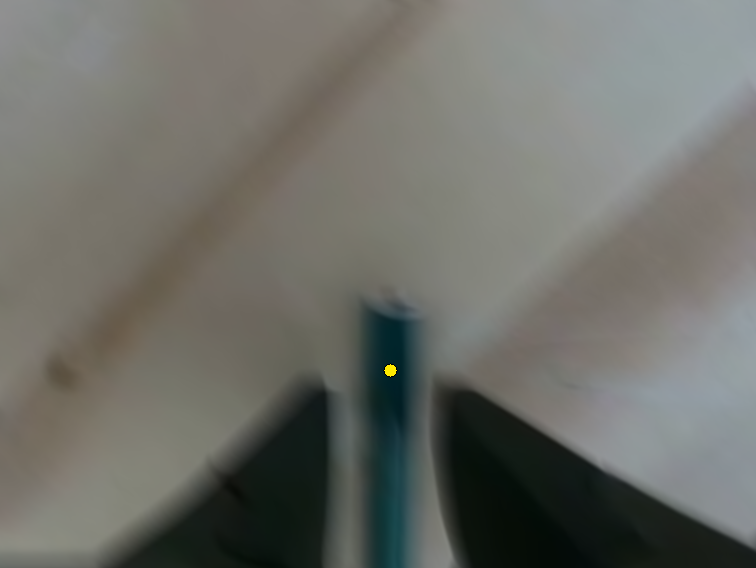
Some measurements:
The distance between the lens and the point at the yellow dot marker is 12 centimeters.
